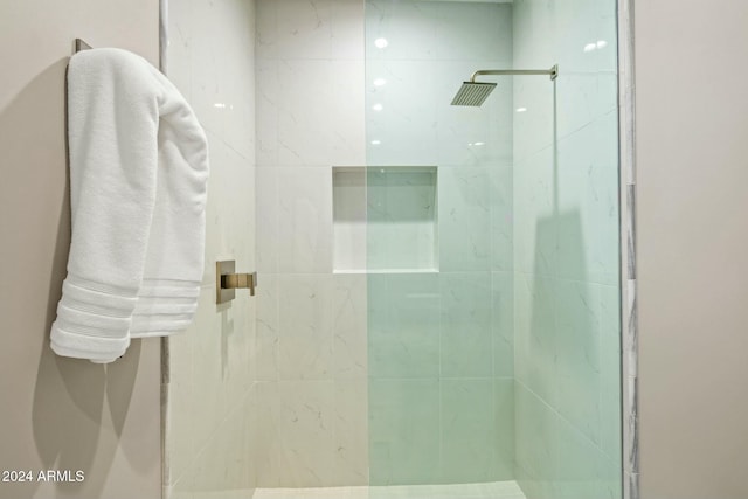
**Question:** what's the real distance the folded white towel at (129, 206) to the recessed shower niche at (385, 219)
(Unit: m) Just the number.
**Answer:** 1.049

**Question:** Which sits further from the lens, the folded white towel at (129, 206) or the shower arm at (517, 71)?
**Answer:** shower arm

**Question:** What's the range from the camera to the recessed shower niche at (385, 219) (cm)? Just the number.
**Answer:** 204.5

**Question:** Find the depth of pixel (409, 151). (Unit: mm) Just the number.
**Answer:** 1998

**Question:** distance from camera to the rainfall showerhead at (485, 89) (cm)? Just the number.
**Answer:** 200.7

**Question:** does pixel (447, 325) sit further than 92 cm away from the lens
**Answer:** Yes

